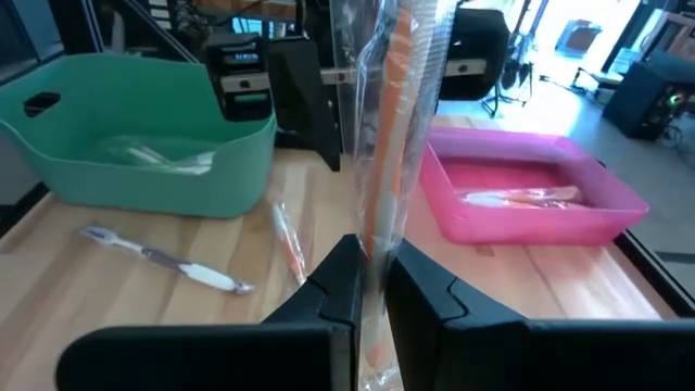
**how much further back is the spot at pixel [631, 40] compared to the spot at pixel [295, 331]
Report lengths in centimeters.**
323.4

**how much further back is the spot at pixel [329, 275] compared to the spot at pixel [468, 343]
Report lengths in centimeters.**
2.6

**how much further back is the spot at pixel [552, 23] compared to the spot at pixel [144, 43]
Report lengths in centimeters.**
310.4

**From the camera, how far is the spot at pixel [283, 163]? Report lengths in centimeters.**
52.3

